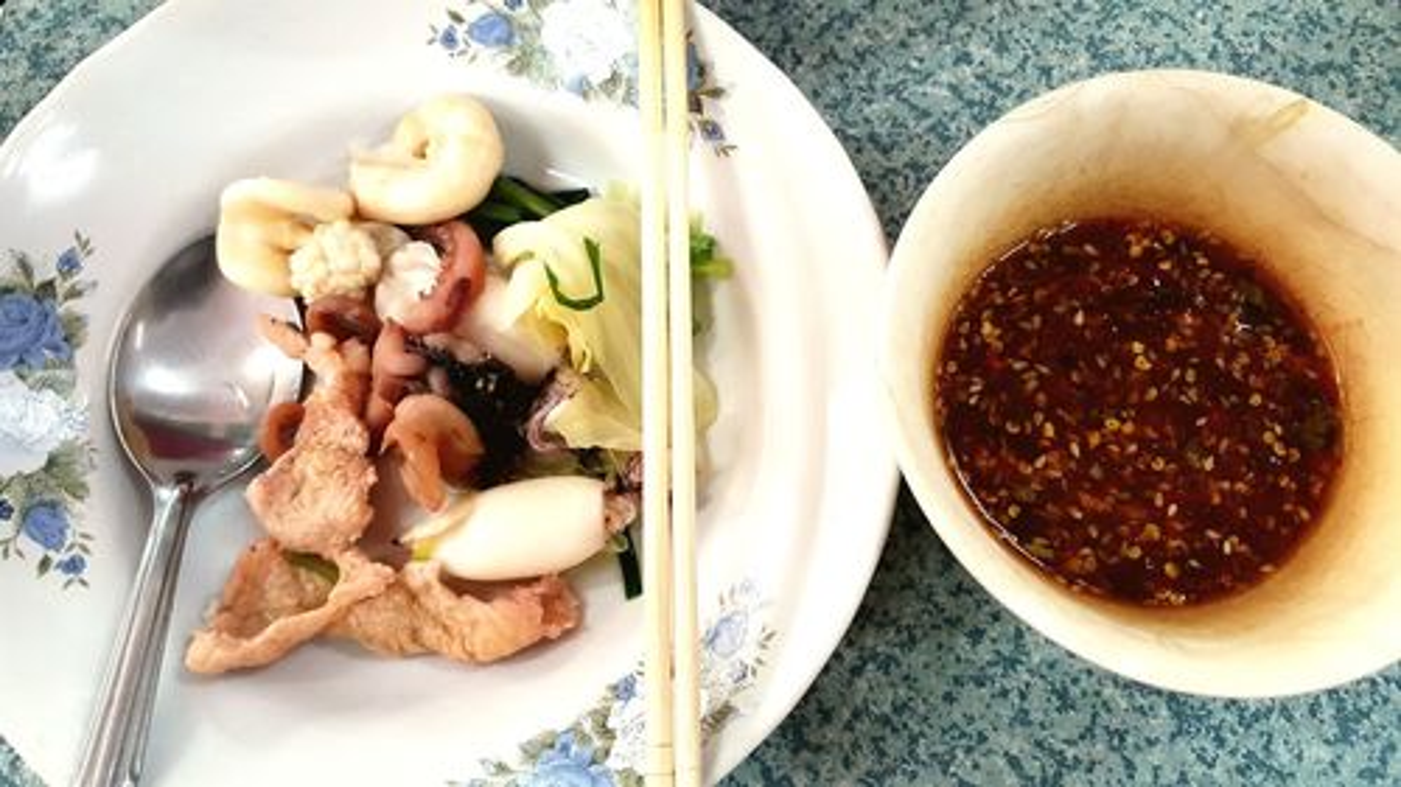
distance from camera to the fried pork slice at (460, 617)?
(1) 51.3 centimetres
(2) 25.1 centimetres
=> 1
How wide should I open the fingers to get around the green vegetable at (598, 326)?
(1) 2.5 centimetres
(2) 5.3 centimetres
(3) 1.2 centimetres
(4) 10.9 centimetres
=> 2
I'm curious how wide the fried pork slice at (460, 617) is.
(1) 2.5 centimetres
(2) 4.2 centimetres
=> 1
